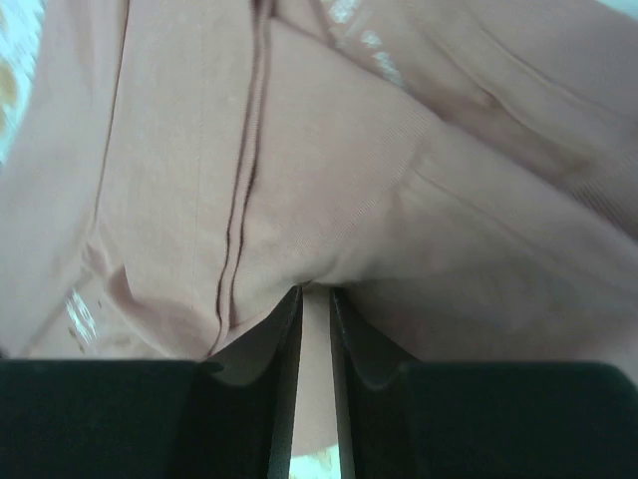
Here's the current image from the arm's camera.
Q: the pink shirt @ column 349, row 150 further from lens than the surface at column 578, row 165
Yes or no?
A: Yes.
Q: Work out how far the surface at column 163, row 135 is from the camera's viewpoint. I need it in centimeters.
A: 18.0
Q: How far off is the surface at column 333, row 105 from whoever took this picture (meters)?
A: 0.133
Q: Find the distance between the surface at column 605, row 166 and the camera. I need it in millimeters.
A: 95
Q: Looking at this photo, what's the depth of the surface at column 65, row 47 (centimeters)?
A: 20.4
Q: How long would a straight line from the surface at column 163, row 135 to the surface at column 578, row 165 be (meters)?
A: 0.163
